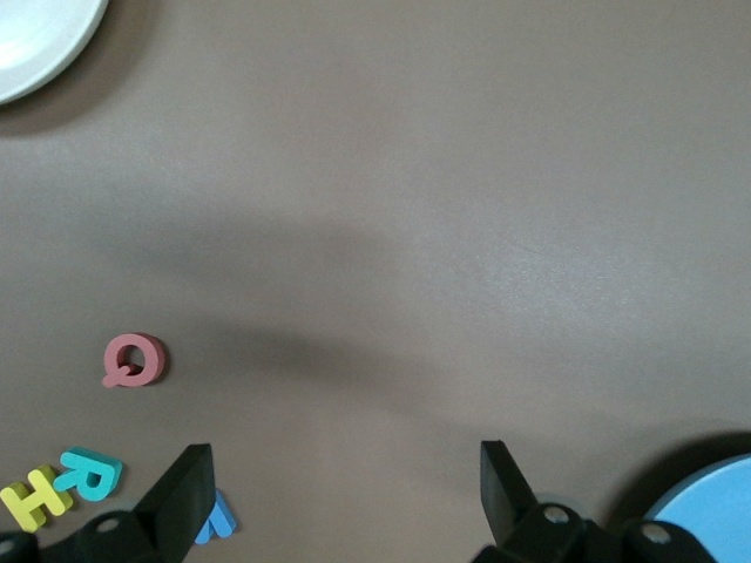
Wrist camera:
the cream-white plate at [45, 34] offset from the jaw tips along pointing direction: 0.117 meters
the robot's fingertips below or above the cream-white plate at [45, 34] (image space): below
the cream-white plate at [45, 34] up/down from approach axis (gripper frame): 0.189 meters up
